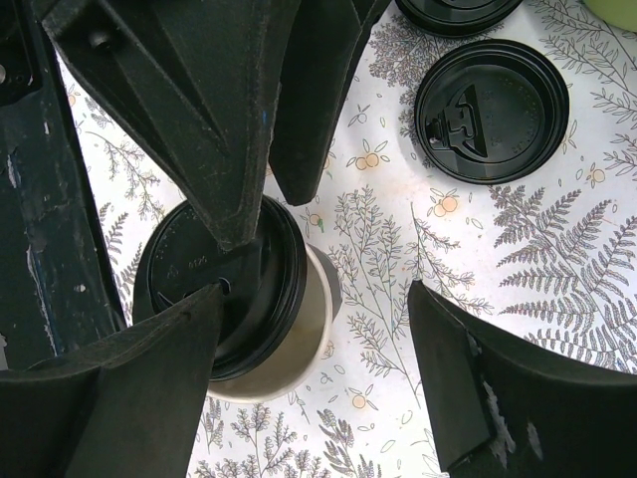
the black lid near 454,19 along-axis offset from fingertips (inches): 7.3
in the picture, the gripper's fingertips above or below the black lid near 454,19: below
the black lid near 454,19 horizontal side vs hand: right
